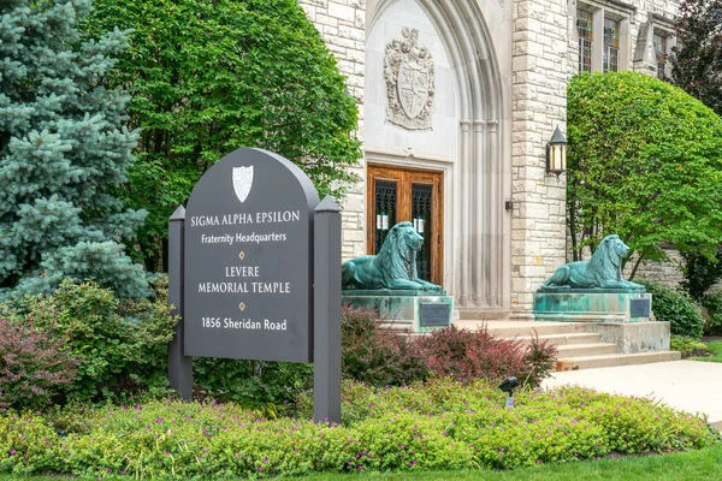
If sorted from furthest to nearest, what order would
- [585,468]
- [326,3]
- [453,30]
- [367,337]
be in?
1. [453,30]
2. [326,3]
3. [367,337]
4. [585,468]

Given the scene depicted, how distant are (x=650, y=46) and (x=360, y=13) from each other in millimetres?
11042

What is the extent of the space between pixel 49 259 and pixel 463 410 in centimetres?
388

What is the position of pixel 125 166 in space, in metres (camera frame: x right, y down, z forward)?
(-2.39, -0.75, 9.78)

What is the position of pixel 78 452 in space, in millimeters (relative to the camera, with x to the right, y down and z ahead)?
(-1919, 1445, 6562)

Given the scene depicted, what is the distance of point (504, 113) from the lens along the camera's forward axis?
1861 centimetres

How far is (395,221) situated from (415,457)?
10768 millimetres

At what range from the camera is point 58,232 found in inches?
353

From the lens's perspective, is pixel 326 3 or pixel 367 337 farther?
pixel 326 3

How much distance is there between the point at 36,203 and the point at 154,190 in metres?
2.41

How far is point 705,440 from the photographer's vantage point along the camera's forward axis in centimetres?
798

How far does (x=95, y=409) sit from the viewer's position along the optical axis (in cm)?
800

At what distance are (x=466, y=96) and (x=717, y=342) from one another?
7037mm

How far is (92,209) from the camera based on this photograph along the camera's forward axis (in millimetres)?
9898

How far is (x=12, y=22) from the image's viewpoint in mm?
9219

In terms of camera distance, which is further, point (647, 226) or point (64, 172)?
point (647, 226)

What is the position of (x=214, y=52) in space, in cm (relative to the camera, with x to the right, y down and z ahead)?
(-168, -216, 1108)

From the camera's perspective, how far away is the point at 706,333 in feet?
72.6

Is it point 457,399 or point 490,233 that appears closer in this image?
point 457,399

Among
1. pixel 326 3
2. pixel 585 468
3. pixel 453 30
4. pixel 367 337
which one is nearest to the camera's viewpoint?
pixel 585 468

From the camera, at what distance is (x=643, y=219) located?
18.3 metres

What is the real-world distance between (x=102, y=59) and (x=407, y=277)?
5235mm

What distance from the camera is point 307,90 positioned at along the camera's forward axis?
1188cm
